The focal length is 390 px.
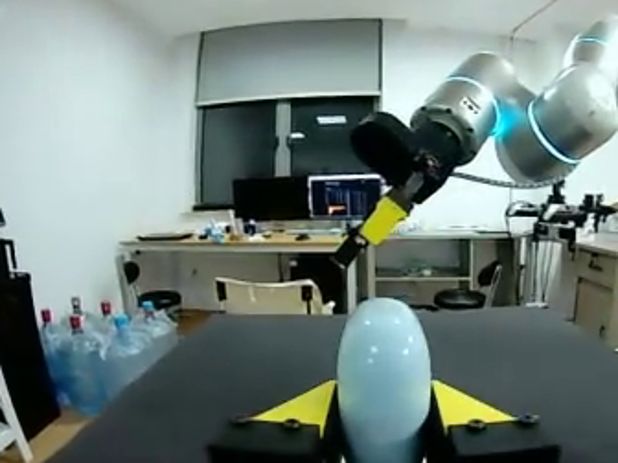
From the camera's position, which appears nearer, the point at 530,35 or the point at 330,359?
the point at 330,359

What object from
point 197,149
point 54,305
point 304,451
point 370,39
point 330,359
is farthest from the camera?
point 197,149

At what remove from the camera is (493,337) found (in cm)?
54.7

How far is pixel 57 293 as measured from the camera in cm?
187.7

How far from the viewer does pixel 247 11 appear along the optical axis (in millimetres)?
2699

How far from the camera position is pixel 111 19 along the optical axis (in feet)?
7.166

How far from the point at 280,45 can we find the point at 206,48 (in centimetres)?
68.8

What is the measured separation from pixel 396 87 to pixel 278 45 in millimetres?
1065

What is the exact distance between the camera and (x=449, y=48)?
278.2 cm

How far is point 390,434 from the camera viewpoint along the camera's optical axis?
0.087m

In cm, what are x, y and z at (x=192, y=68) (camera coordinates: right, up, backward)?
(-108.2, 141.7, -312.0)

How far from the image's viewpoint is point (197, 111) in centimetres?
320.7

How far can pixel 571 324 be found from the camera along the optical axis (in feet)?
1.812

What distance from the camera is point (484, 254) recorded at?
2.516 metres

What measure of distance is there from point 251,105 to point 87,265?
1.856m

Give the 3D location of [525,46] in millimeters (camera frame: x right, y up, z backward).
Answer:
(1771, 1622, -2664)

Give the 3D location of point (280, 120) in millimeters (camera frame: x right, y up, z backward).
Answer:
(-257, 920, -3140)

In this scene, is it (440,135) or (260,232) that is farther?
(260,232)

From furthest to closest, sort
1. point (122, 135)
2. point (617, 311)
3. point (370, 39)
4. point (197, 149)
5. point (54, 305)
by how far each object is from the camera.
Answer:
point (197, 149) > point (370, 39) > point (122, 135) > point (54, 305) > point (617, 311)

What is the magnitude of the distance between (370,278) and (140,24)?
103.29 inches

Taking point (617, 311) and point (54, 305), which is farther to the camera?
point (54, 305)

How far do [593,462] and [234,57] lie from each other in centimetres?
345.8

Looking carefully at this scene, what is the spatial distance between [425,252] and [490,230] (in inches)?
20.16
